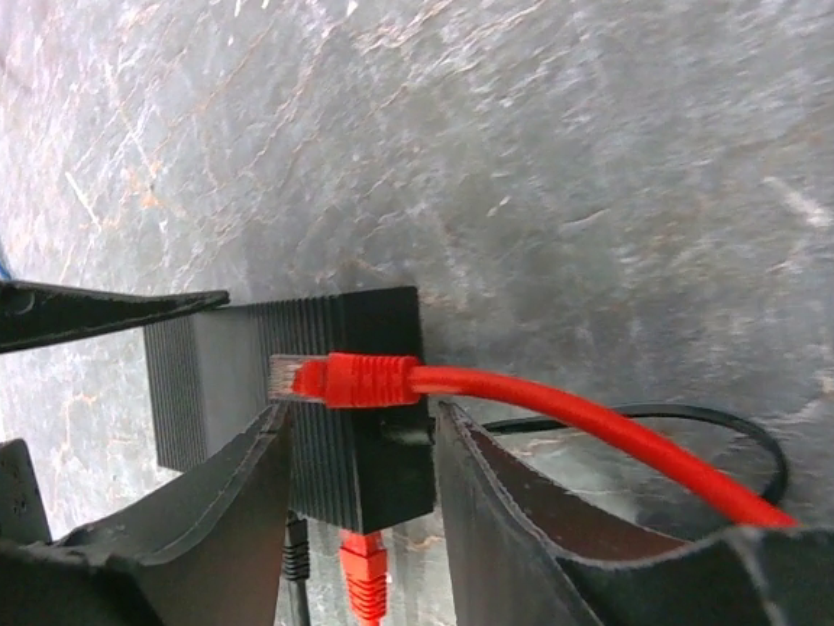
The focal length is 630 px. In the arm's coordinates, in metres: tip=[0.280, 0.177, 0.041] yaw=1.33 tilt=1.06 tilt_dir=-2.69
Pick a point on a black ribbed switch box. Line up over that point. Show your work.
Black ribbed switch box: at (361, 476)
Spot straight below the gripper: (364, 416)
Offset right in the image: about -0.012 m
Offset up in the image: about -0.021 m
Image right, in the arm's axes = (cos(yaw), sin(yaw)) = (cos(1.33), sin(1.33)) = (0.238, 0.971)
Image up, in the arm's axes = (-sin(yaw), cos(yaw)) = (-0.971, 0.238)
Move = offset right * image right + offset up * image up = -0.012 * (0.238, 0.971) + (-0.021) * (-0.971, 0.238) = (0.018, -0.017) m
Target = tip + move = (0.280, 0.177) + (0.018, -0.017) = (0.298, 0.160) m
Length of the move = sqrt(0.018^2 + (-0.017)^2) = 0.025 m
Lined up to begin with (within 0.02 m)? 0.025 >= 0.02, so no
